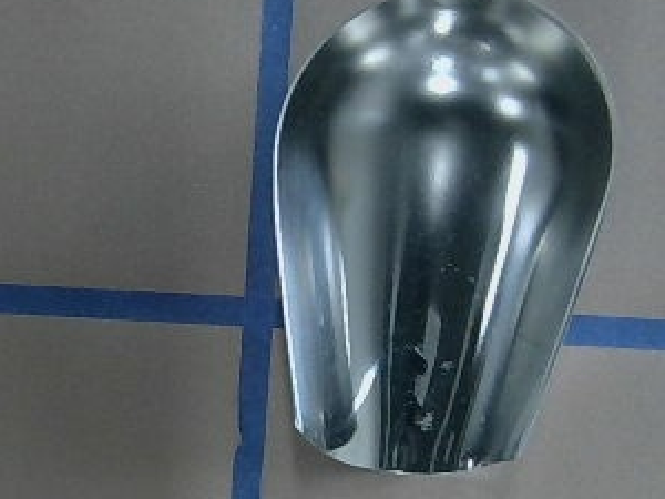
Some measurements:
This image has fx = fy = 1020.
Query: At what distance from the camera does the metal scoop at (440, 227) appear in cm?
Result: Around 30.9 cm.
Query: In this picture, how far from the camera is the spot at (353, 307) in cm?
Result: Around 31.3 cm.
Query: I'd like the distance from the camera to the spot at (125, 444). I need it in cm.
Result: Around 33.2 cm.
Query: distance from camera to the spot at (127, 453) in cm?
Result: Around 33.2 cm.
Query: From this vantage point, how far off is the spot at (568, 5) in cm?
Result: Around 35.2 cm.
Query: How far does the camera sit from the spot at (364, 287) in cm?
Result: Around 31.2 cm.
